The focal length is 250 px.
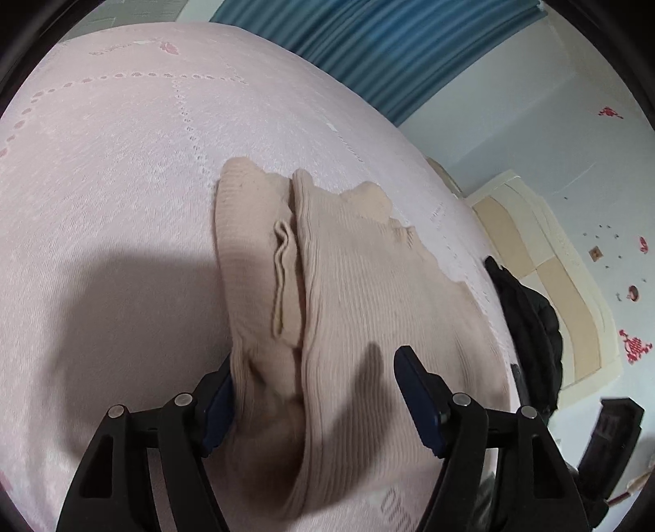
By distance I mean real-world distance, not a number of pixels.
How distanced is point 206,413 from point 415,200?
0.571 meters

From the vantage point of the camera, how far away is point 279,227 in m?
0.159

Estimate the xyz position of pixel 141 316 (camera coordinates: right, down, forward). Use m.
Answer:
(-0.086, 0.015, 0.096)

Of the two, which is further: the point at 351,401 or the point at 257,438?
the point at 351,401

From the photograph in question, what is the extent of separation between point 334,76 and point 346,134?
1.726 meters

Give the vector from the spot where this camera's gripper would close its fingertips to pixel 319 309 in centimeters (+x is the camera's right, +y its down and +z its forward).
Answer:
(-0.2, -2.0, 0.9)

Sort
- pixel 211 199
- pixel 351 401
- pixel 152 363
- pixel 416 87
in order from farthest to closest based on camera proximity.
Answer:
pixel 416 87, pixel 211 199, pixel 351 401, pixel 152 363

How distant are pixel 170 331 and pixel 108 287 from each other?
0.040 meters

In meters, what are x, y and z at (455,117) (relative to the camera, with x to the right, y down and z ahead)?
(1.189, -1.517, 1.704)

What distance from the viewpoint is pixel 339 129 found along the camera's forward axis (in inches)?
17.59

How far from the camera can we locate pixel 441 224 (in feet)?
1.972

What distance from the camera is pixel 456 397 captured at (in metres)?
0.075

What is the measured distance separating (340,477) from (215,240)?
150 millimetres

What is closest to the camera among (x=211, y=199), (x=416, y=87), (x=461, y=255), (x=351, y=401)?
(x=351, y=401)

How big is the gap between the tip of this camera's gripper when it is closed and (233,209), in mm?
101

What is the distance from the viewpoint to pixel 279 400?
0.106m

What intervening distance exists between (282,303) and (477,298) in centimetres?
54.6

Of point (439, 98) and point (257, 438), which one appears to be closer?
point (257, 438)

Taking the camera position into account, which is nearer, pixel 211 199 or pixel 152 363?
pixel 152 363

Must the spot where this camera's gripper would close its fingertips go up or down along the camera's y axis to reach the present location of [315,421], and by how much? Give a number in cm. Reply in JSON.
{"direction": "down", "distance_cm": 2.9}

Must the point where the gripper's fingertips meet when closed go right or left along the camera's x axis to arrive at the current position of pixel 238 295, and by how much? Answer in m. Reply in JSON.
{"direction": "left", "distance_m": 0.044}

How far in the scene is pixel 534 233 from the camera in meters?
1.275

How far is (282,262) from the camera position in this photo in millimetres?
142

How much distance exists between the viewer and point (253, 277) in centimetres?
13.2

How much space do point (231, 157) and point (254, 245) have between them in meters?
0.112

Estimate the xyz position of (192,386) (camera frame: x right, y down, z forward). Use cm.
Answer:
(-6.1, 4.7, 9.8)

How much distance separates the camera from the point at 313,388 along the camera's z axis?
111 millimetres
